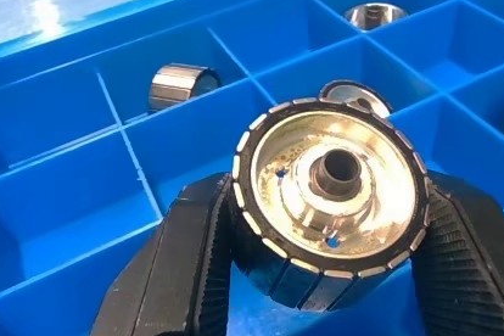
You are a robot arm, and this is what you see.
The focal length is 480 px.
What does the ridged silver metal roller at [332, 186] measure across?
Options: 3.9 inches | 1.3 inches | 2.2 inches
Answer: 1.3 inches
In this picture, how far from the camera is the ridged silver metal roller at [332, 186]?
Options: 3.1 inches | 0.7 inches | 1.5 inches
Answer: 3.1 inches
